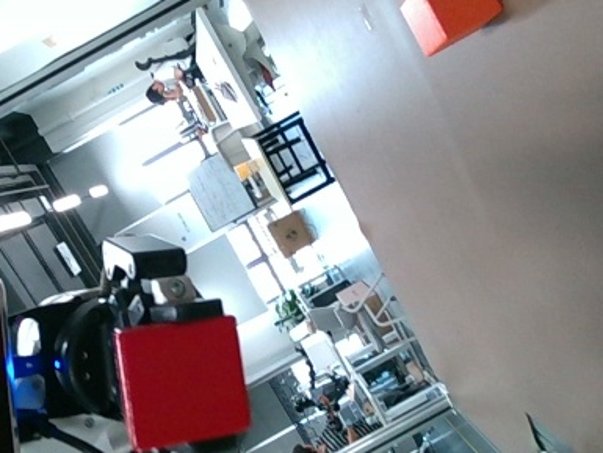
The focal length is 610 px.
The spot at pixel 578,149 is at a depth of 0.465 m.
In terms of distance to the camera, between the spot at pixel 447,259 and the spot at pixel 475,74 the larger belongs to the spot at pixel 447,259.
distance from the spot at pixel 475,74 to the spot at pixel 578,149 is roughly 0.132 m
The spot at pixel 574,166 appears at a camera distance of 0.484 m.
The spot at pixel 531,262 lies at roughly 0.647 m from the camera.
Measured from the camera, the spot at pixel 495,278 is 0.779 m away.
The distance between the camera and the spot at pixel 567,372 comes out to 0.706 m.
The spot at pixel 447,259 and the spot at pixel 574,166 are 0.460 m apart.
